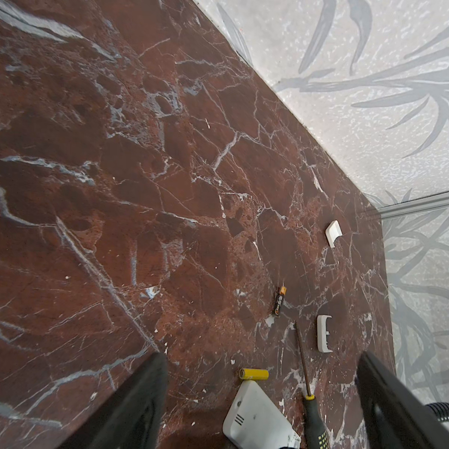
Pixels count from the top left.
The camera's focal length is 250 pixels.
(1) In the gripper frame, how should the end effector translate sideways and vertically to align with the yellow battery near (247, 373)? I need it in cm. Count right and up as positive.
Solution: [-1.5, -18.5]
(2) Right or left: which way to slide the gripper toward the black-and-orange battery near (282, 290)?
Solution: right
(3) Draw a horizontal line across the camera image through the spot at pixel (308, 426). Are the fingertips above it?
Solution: yes
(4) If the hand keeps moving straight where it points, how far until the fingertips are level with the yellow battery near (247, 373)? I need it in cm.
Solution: 12.5
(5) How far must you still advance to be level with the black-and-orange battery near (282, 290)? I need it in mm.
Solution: 225
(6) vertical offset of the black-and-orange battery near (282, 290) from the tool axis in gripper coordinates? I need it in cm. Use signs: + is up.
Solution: -15.9
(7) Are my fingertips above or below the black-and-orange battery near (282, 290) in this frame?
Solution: below
